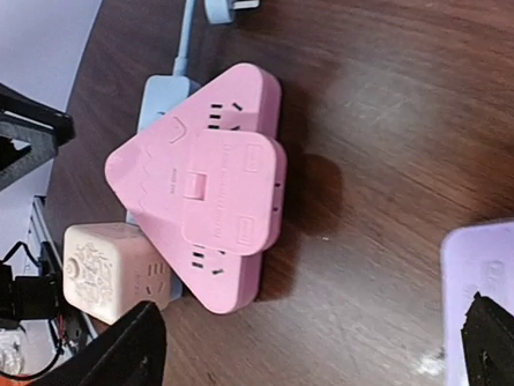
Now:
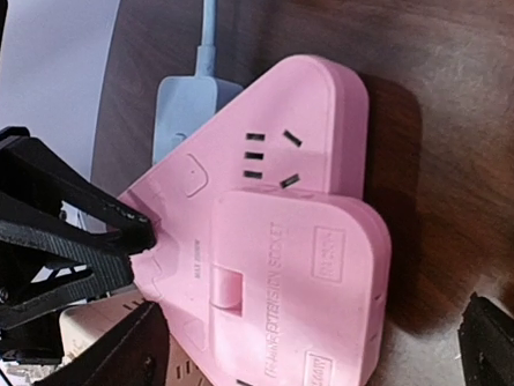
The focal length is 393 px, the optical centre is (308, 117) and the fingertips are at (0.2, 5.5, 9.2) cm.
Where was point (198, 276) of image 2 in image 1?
[173, 192]
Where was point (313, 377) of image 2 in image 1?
[242, 231]
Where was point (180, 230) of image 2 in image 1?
[163, 165]
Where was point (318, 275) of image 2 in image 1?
[247, 170]
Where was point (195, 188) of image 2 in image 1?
[176, 137]
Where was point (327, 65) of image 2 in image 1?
[259, 68]
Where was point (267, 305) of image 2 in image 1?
[219, 191]
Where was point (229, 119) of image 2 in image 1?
[200, 97]
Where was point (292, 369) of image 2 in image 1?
[230, 228]
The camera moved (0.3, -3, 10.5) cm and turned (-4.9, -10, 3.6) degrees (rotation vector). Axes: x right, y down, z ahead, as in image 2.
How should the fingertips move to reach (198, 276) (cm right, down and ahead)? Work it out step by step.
In image 1: (173, 192)
Lens distortion: large, but it has little effect on this depth
Corrected for the turn = (173, 192) rotated by (4.9, 10, -3.6) degrees = (251, 161)
Disparity in y = 161 - 276 = -115 px
Pixels from centre = 161 - 117 = 44 px
Depth = (focal length · move down - pixels from centre · move ahead) / disparity = (393 · (-3) - 44 · 10.5) / (-115) = (-1179 - 462) / (-115) = -1641 / (-115) = 14.3 cm
Right of the camera ≈ -4.4 cm
Down from the camera ≈ 6.3 cm
From the fingertips = (right, down, depth) - fingertips = (-4.4, 6.3, 14.3) - (0.2, 5.5, 9.2) = (-4.6, 0.8, 5.1) cm
Between the fingers? no
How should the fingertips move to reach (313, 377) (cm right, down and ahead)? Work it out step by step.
In image 1: (242, 231)
Lens distortion: too large to triangulate
Estimated depth ≈ 9.3 cm
Right of the camera ≈ 0.1 cm
Down from the camera ≈ 7.2 cm
From the fingertips = (right, down, depth) - fingertips = (0.1, 7.2, 9.3) - (0.2, 5.5, 9.2) = (-0.1, 1.7, 0.1) cm
Between the fingers? maybe
